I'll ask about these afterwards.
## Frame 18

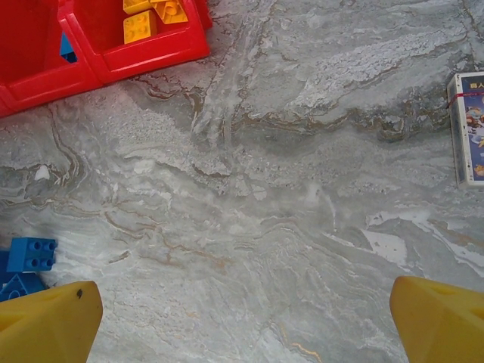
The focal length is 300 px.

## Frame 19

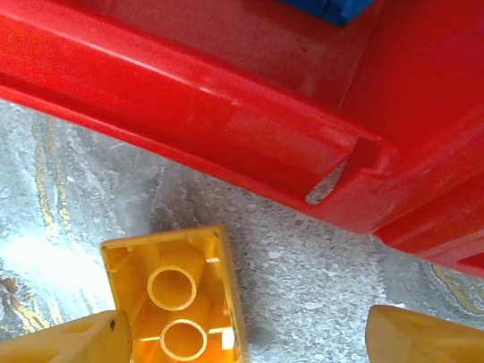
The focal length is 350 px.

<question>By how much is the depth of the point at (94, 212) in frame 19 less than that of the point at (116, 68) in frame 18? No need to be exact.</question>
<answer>0.19 meters.</answer>
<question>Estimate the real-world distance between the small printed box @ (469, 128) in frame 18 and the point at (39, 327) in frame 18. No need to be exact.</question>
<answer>0.27 meters.</answer>
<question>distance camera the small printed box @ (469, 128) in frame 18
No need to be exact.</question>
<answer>0.21 meters.</answer>
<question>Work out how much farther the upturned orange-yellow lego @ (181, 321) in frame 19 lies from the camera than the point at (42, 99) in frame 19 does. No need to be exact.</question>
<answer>0.03 meters.</answer>
